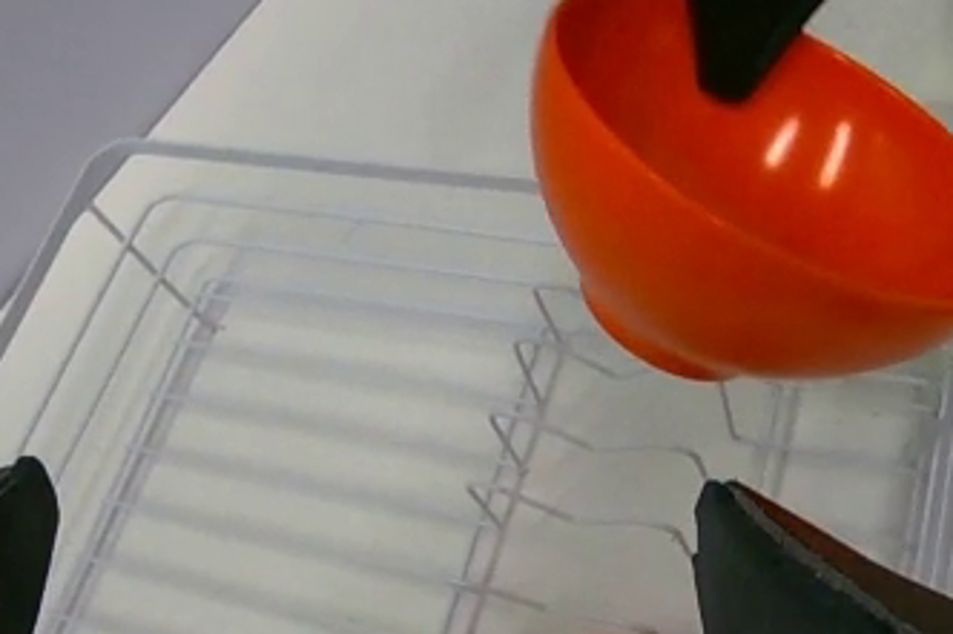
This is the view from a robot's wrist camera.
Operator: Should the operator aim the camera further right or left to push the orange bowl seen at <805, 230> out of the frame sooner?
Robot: left
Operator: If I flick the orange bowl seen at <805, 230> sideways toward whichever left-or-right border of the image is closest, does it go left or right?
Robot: right
